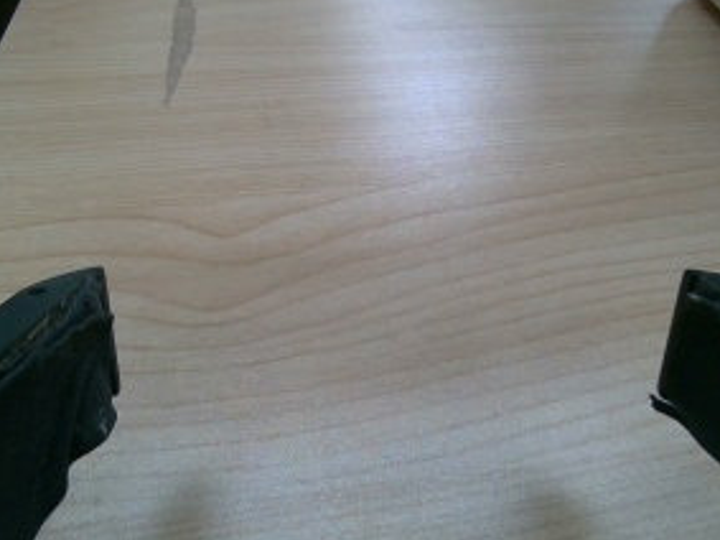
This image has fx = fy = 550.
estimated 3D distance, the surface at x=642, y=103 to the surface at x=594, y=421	13.0 cm.
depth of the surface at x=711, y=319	8.2 cm.
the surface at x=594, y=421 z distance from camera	12.3 cm.
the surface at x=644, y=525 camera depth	10.9 cm.
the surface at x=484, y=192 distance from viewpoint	16.9 cm.
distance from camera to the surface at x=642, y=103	20.1 cm.
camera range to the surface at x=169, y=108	19.1 cm.
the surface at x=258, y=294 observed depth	14.1 cm.
